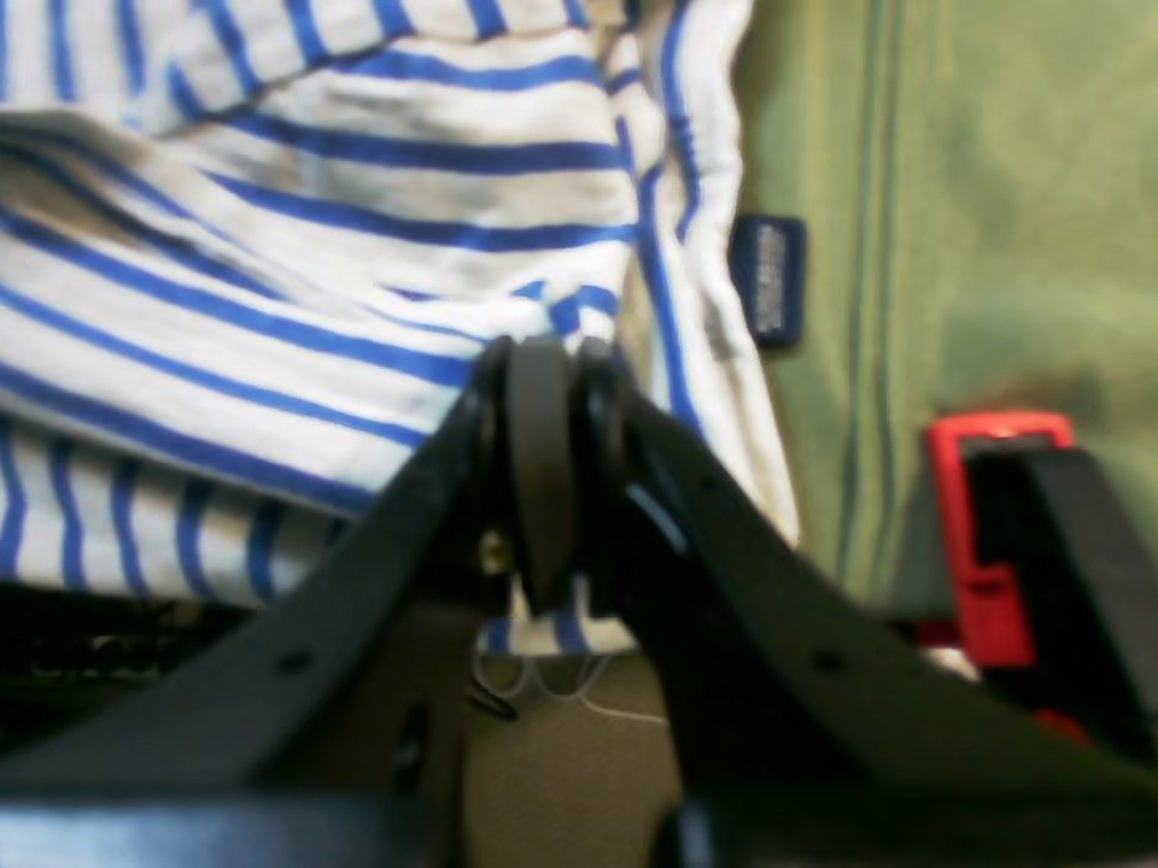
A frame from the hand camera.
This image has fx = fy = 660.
Operator: How long is the small dark blue tag physically? Roughly is fine. Spell it out.
Robot: Thirty-four millimetres
Operator: distance from camera to the small dark blue tag? Roughly is fine. Spell it out.
Robot: One hundred sixty-four millimetres
Operator: To grasp the small dark blue tag, what opening width is needed? Roughly is fine. Spell it out.
Robot: Eighteen millimetres
